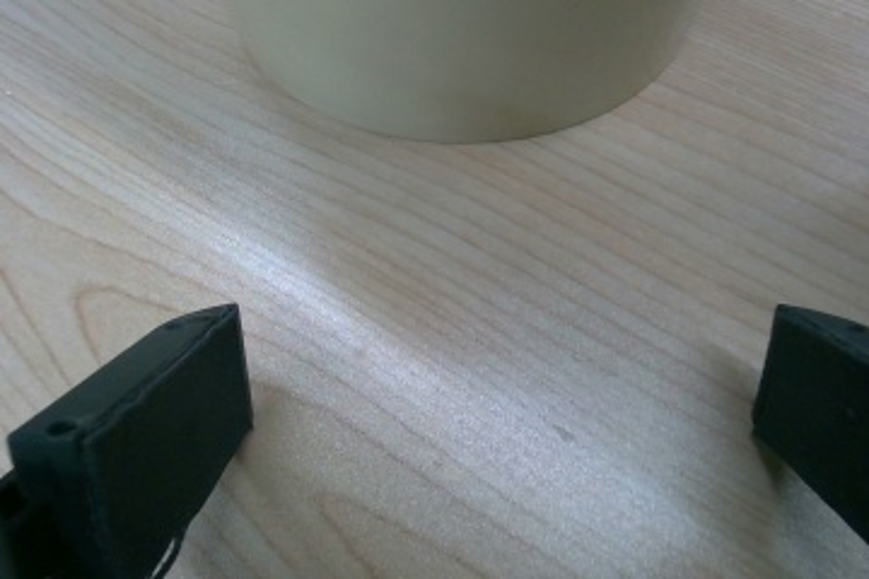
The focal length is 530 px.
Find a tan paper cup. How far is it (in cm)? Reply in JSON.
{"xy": [450, 71], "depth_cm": 10.9}
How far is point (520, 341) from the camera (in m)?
0.104
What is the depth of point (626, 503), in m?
0.091
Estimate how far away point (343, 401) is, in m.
0.099
